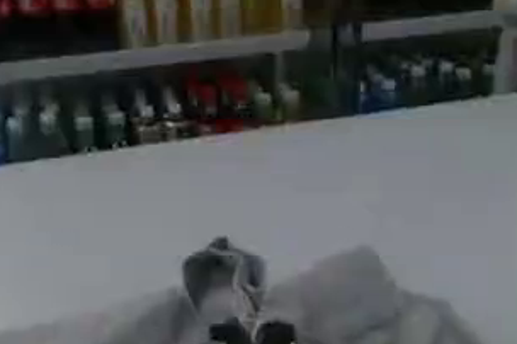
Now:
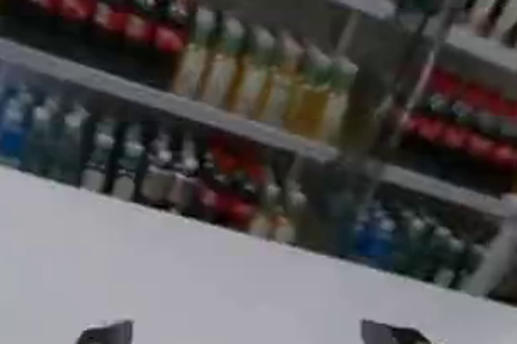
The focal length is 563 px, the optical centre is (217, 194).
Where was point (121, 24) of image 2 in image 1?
[48, 3]
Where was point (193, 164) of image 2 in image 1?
[177, 108]
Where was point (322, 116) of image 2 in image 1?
[280, 5]
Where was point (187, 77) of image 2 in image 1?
[134, 26]
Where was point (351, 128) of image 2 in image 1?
[313, 4]
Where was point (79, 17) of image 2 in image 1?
[4, 15]
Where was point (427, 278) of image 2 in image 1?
hidden
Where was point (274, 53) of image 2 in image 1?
out of view
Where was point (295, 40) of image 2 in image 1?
out of view
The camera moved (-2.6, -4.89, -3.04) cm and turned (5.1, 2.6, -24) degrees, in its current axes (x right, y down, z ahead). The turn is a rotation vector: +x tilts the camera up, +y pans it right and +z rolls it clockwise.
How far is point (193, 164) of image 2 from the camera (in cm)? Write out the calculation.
In image 1: (177, 108)
Lens distortion: small
Corrected for the turn = (177, 108) rotated by (-5.1, -2.6, 24) degrees = (180, 143)
Disparity in y = 143 - 164 = -21 px
Pixels from centre = 143 - 194 = -51 px
Depth = (focal length * move down - pixels from centre * move ahead) / disparity = (563 * (-4.89) - (-51) * (-3.04)) / (-21) = (-2753.07 - 155.04) / (-21) = -2908.11 / (-21) = 138.5 cm
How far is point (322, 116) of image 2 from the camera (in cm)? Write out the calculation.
In image 1: (280, 5)
Lens distortion: small
Corrected for the turn = (280, 5) rotated by (-5.1, -2.6, 24) degrees = (313, 94)
Disparity in y = 94 - 116 = -22 px
Pixels from centre = 94 - 194 = -100 px
Depth = (focal length * move down - pixels from centre * move ahead) / disparity = (563 * (-4.89) - (-100) * (-3.04)) / (-22) = (-2753.07 - 304) / (-22) = -3057.07 / (-22) = 139.0 cm
